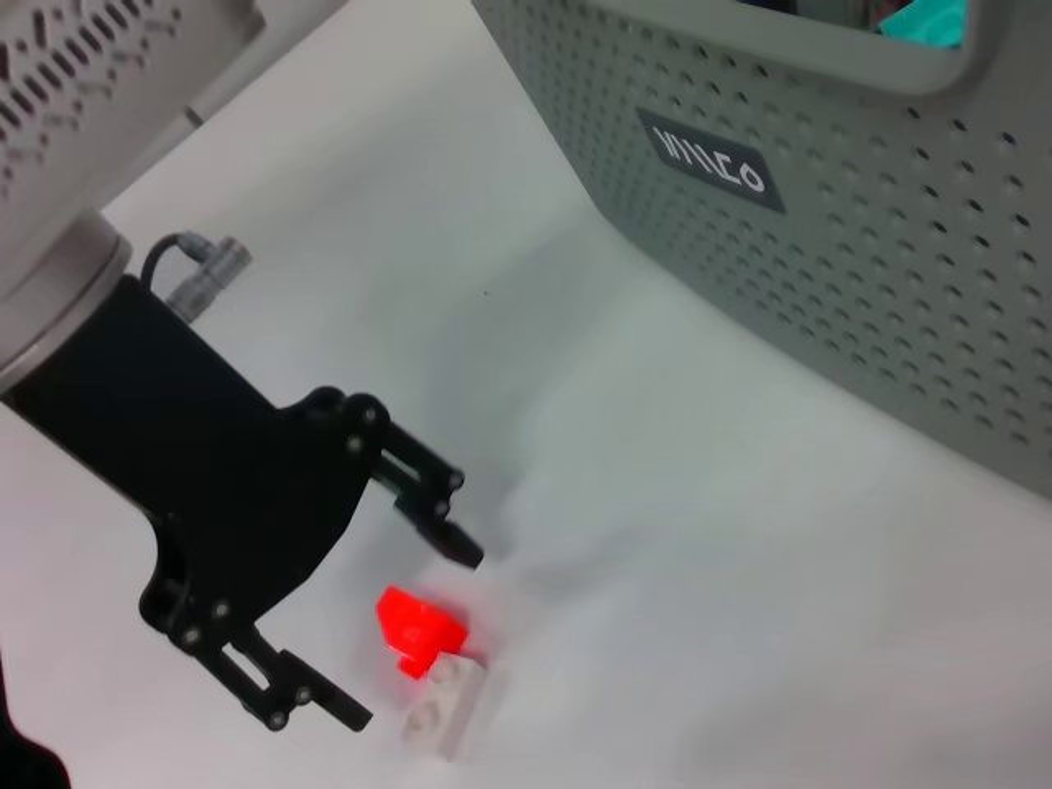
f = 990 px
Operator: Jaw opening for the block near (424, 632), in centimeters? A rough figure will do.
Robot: roughly 2 cm
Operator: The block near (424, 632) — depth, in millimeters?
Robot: roughly 340 mm
